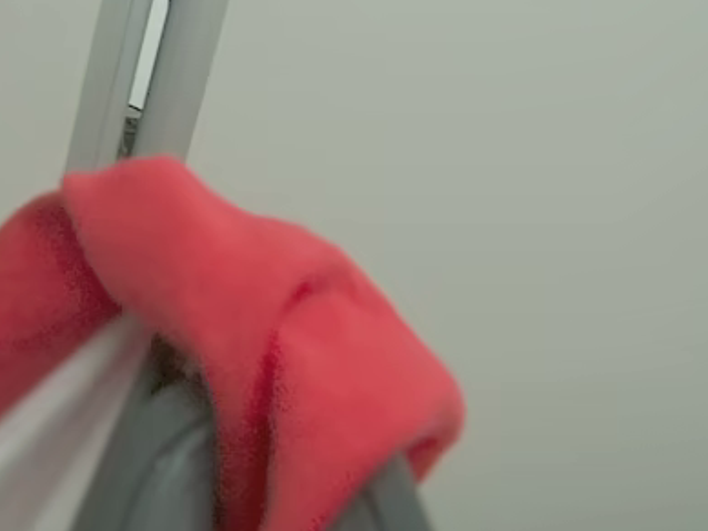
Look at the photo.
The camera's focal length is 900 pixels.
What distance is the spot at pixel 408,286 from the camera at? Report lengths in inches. About 26.2 in.
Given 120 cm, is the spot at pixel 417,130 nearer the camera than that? yes
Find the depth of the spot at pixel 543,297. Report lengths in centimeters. 72.5 cm from the camera.
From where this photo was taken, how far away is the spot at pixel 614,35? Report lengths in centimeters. Looks like 66.4 cm.
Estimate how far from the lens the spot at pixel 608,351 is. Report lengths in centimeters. That's 77.2 cm.
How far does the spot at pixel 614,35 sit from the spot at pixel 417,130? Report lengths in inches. Roughly 6.6 in in a straight line.
